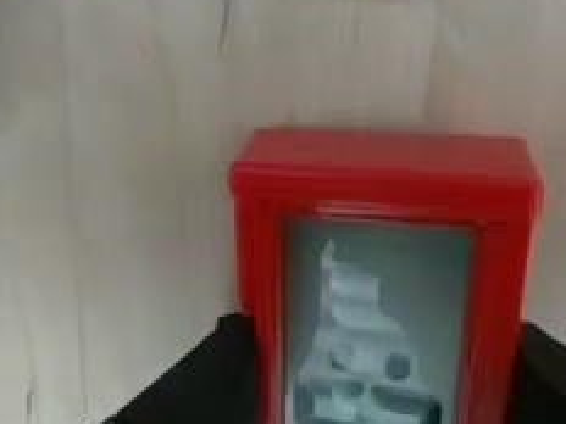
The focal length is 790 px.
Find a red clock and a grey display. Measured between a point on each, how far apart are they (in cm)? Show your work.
Red clock: at (386, 218), depth ~ 9.2 cm
Grey display: at (376, 274), depth ~ 9.5 cm
Gap across the image ~ 0.7 cm
Depth gap = 9.5 - 9.2 = 0.3 cm
Distance = sqrt(gap across the image**2 + depth gap**2) = sqrt(0.7**2 + 0.3**2) = 0.8 cm
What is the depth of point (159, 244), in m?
0.11
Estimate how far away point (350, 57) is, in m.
0.10
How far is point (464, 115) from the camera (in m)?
0.10
